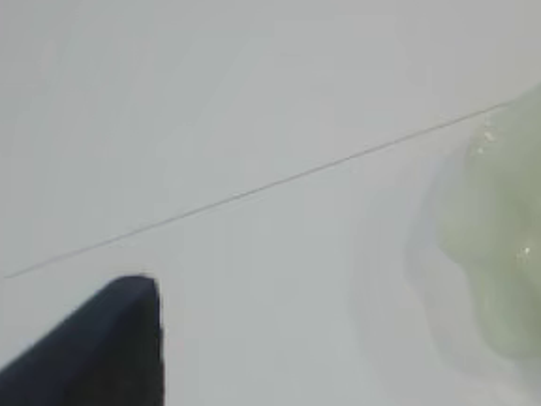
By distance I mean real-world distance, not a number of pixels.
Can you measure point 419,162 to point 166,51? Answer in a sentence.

Point 419,162 and point 166,51 are 27.1 cm apart.

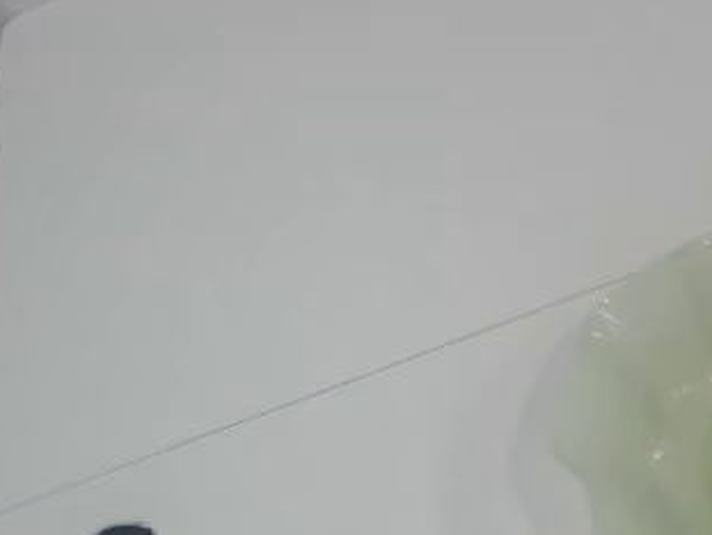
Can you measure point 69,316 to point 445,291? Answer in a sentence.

Point 69,316 and point 445,291 are 26.8 cm apart.

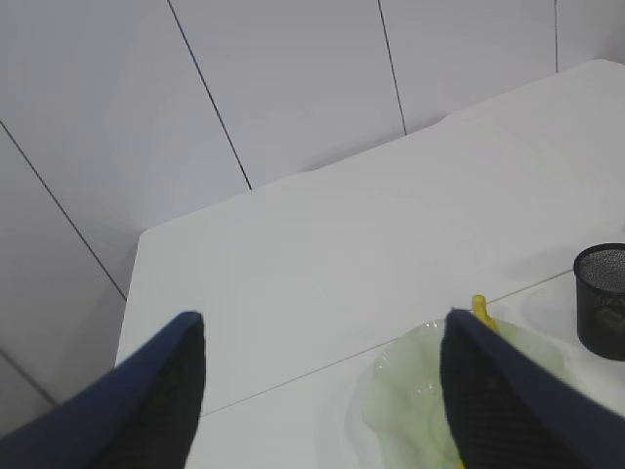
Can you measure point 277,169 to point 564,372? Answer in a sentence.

Point 277,169 and point 564,372 are 78.3 cm apart.

